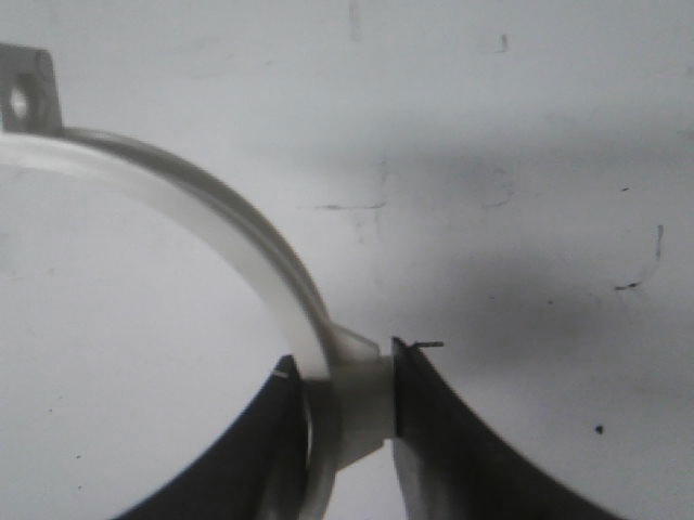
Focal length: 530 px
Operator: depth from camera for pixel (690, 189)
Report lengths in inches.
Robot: 9.8 in
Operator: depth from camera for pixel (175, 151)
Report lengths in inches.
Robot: 10.4 in
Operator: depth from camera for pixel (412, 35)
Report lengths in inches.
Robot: 9.8 in
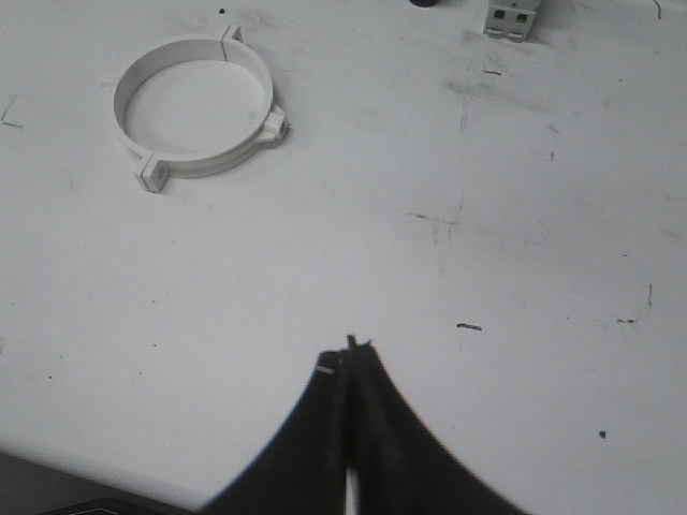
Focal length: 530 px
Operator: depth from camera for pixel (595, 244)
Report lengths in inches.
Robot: 14.1 in
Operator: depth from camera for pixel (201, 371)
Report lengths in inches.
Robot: 12.7 in
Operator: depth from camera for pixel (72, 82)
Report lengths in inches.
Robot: 16.8 in
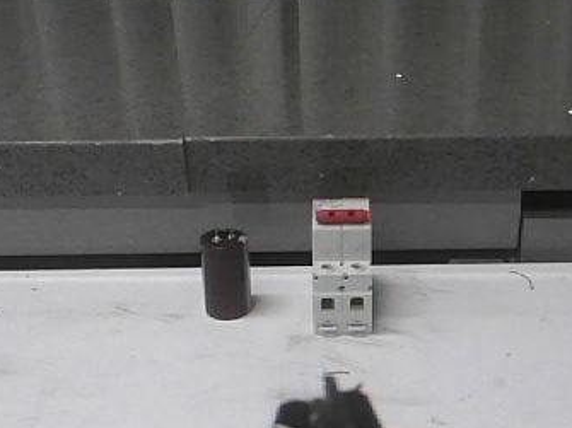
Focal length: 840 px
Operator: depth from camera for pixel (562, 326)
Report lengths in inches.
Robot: 20.0 in
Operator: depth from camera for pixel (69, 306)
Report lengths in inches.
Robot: 22.0 in
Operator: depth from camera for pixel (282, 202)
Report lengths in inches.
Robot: 23.0 in
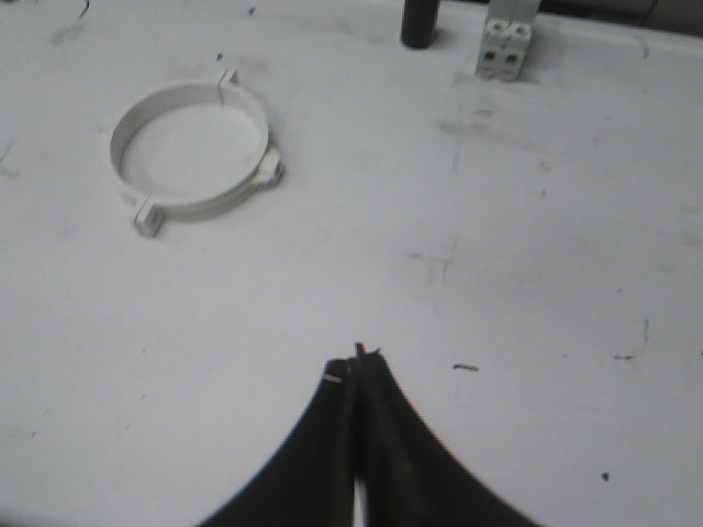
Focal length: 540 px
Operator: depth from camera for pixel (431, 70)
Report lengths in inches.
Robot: 18.7 in
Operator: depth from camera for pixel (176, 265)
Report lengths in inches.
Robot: 14.8 in
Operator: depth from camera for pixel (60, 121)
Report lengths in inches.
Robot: 17.6 in
